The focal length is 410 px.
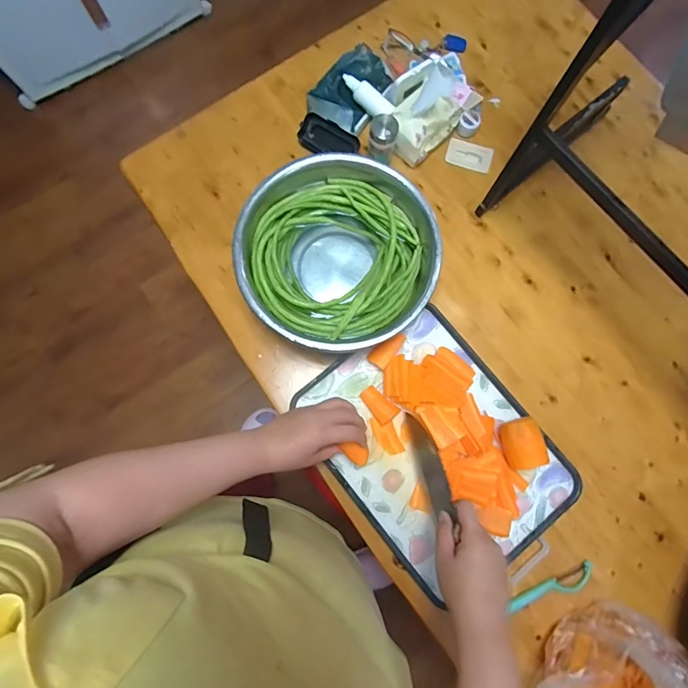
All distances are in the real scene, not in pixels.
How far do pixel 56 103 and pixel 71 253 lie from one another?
60.9cm

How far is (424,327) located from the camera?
650mm

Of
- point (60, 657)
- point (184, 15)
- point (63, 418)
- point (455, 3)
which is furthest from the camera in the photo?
point (184, 15)

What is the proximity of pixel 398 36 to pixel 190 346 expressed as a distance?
1067mm

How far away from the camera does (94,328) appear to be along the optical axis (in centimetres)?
139.7

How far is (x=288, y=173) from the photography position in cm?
59.0

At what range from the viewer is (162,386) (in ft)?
4.549

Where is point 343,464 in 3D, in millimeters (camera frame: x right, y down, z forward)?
(0, 181, 611)

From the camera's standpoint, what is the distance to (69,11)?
1305 mm

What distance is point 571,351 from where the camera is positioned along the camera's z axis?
663 millimetres

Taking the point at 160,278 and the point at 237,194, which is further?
the point at 160,278

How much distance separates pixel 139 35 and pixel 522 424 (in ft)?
6.131

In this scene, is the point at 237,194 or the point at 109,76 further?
the point at 109,76

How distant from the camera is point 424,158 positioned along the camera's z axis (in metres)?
0.713

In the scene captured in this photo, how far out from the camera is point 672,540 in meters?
0.609

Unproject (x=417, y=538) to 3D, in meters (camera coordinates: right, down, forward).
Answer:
(0.108, 0.285, 0.594)

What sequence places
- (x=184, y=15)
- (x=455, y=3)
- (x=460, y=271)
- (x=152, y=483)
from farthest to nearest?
(x=184, y=15) → (x=455, y=3) → (x=460, y=271) → (x=152, y=483)

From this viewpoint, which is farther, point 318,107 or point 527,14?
point 527,14

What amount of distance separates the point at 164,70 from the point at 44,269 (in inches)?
34.45

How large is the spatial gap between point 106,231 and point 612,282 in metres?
1.552

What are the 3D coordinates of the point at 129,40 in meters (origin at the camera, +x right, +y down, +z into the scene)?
(-0.788, -1.118, 1.494)

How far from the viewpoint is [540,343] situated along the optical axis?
673mm

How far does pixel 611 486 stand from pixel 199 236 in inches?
30.28
